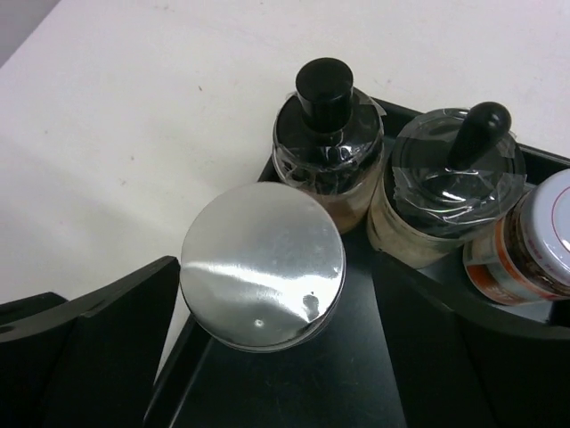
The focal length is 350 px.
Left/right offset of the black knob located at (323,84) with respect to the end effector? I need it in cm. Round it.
Right: 2 centimeters.
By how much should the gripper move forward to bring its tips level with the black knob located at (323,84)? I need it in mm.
56 millimeters.
